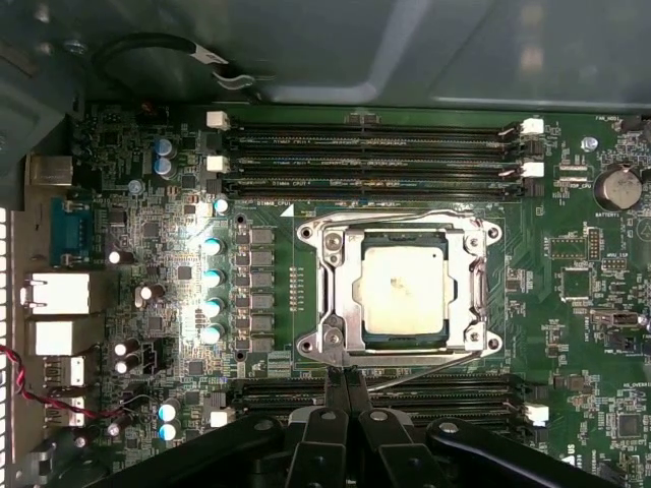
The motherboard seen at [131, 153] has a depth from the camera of eight inches.
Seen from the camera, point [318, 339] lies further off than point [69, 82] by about two inches.
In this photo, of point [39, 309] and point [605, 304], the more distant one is point [605, 304].
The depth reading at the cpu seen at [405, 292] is eight inches.
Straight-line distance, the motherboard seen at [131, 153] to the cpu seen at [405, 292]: six inches.
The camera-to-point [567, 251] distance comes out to eight inches.
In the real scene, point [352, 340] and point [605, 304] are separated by five inches, point to point.
